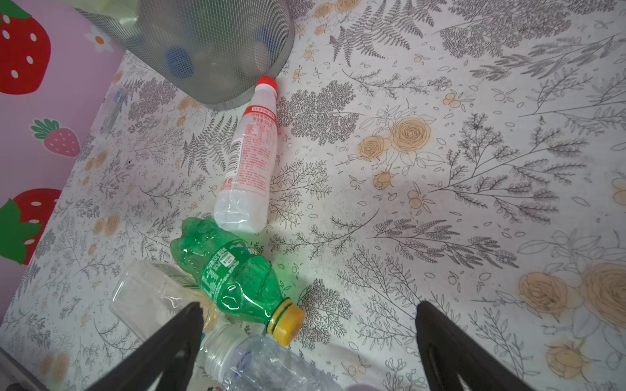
**The green bottle left of the hand?**
yep

**Please state how far the green bottle @ (233, 274) has to travel left/right, up/down and forward/back, in directions relative to the camera, to get to the yellow cap @ (288, 318).**
right by 50 mm, down by 31 mm, back by 11 mm

**Is the straight-line distance between the gripper's fingertips and the red cap @ (266, 80) at most 100 mm?**
nope

